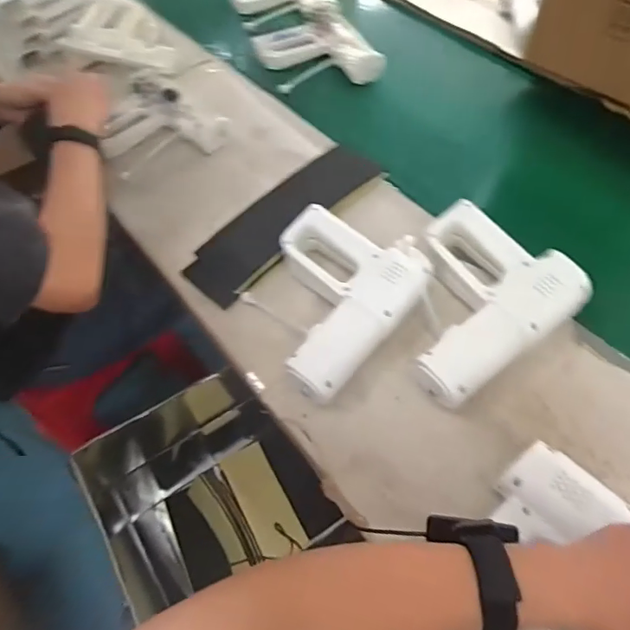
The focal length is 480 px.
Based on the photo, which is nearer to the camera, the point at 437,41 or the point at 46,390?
the point at 46,390

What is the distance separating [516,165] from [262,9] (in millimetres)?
632

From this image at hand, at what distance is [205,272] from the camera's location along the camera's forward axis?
650mm

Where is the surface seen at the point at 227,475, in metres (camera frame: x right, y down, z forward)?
(-0.213, 0.389, 1.173)

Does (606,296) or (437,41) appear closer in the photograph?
(606,296)

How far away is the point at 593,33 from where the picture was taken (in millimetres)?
698

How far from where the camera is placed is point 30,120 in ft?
2.744

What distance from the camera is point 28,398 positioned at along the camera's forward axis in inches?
32.12

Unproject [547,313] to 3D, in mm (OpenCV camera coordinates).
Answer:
(249, -1, 519)

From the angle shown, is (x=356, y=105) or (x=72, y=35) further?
(x=72, y=35)

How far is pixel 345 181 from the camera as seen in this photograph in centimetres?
70.1

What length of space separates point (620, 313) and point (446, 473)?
488mm

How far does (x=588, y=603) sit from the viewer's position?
31.6 cm

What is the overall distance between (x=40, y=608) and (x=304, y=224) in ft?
3.855

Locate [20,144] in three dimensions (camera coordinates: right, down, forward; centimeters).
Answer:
(-50.5, -29.3, 83.0)

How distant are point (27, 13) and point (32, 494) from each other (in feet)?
3.210

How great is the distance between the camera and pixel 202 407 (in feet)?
3.704

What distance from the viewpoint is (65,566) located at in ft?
3.745

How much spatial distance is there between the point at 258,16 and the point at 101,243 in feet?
2.249

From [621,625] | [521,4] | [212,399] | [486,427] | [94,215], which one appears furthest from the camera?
[212,399]

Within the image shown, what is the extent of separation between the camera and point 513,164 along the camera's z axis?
0.800 meters

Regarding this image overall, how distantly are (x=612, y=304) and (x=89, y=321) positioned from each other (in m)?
0.854

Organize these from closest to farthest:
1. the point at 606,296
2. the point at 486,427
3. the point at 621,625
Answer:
1. the point at 621,625
2. the point at 486,427
3. the point at 606,296
